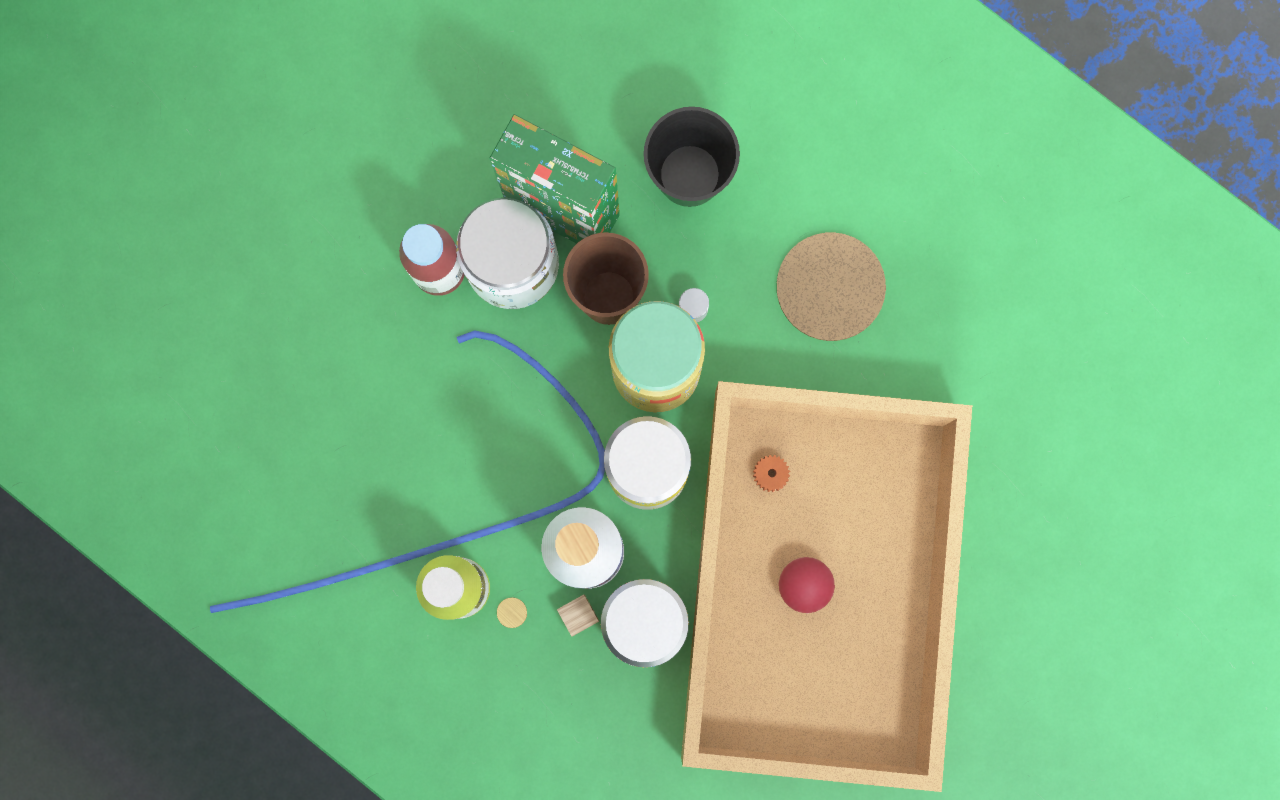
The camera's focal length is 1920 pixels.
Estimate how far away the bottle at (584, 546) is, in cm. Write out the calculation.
Actual size ≈ 5.8 cm
Edges: (555, 576), (610, 521)
Apparent size = √((610 − 555)² + (576 − 521)²) = 78 px
Distance = focal length × actual size ÷ apparent size = 1920 × 5.8 ÷ 78 = 142.8 cm
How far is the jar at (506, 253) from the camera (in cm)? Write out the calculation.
Actual size ≈ 7.6 cm
Edges: (461, 268), (553, 238)
Apparent size = √((553 − 461)² + (268 − 238)²) = 97 px
Distance = focal length × actual size ÷ apparent size = 1920 × 7.6 ÷ 97 = 150.4 cm
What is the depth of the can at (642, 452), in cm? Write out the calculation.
Actual size ≈ 7.0 cm
Edges: (627, 421), (668, 503)
Apparent size = √((668 − 627)² + (503 − 421)²) = 92 px
Distance = focal length × actual size ÷ apparent size = 1920 × 7.0 ÷ 92 = 146.1 cm
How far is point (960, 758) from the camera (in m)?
1.555
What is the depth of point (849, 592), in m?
1.566
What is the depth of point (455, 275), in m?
1.554
